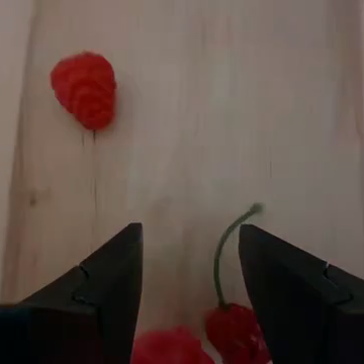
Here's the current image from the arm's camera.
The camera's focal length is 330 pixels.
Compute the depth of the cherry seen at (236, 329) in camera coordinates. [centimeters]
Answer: 11.8 centimeters.
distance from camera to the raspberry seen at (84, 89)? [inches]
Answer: 4.6 inches.
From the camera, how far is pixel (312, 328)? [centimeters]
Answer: 6.7 centimeters.
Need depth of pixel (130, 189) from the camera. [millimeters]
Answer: 128 millimeters.
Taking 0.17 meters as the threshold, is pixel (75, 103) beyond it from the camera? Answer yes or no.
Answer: No.
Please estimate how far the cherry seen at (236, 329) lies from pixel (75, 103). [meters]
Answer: 0.100 meters.
